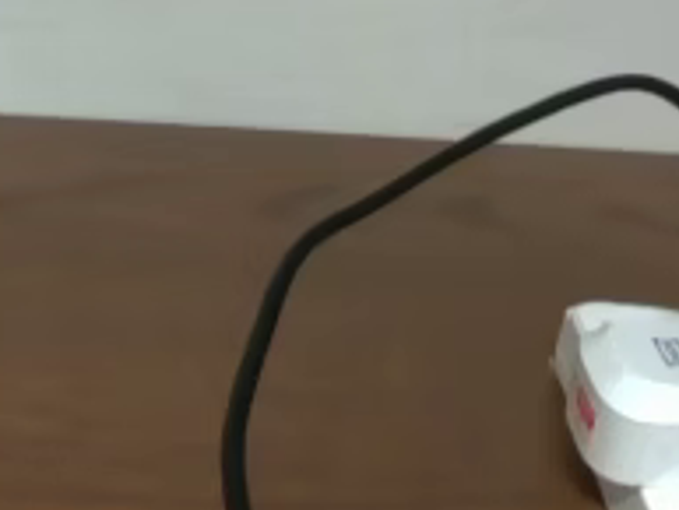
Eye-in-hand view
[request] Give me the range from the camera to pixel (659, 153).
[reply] 63.8 centimetres
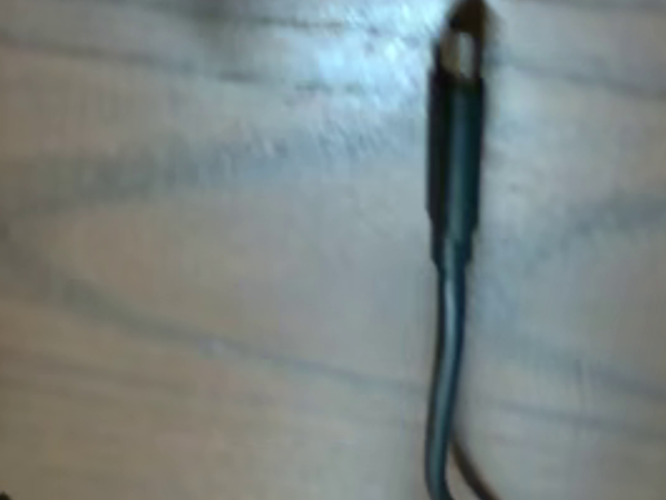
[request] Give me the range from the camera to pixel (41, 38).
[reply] 12.6 centimetres
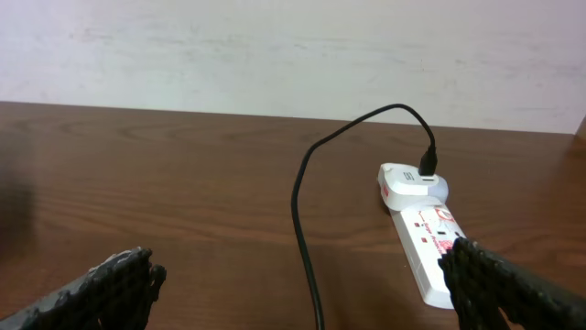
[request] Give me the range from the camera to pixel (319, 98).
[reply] 59.2 centimetres
